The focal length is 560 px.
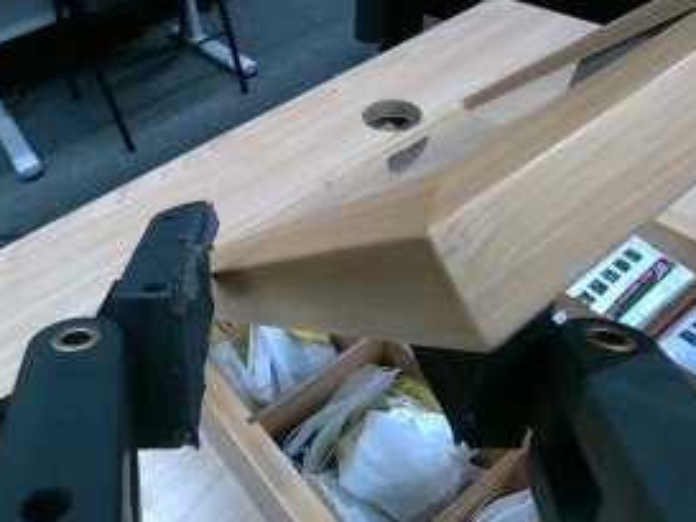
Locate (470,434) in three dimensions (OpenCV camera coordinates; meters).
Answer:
(0.019, 0.027, 0.089)

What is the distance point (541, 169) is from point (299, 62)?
78.76 inches

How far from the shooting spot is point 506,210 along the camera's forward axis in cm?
6.6

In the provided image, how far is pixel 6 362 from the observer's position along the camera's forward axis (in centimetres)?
31.4

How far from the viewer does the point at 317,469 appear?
211 mm

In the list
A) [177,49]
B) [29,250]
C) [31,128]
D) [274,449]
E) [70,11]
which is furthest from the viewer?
[177,49]

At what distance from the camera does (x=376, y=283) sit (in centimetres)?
7.5

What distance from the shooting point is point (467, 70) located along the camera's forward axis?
53.3cm

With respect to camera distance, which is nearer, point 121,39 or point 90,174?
point 90,174

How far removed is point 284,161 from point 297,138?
0.109 ft

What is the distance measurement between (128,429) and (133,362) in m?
0.015

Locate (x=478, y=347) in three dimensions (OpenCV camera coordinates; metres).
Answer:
(0.015, 0.010, 0.068)

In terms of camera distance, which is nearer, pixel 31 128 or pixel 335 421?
pixel 335 421

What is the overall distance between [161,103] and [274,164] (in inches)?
60.14

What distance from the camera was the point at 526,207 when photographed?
0.068 metres

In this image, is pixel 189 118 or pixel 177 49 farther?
pixel 177 49

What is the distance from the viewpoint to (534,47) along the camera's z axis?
1.839 feet

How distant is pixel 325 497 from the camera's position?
0.200 metres

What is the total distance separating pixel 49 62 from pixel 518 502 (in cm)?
220.4

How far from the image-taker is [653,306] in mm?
261

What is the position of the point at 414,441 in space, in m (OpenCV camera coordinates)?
(0.024, 0.067, 0.209)

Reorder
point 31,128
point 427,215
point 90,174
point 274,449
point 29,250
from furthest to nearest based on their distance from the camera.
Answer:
point 31,128 → point 90,174 → point 29,250 → point 274,449 → point 427,215

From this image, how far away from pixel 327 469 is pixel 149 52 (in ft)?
7.108
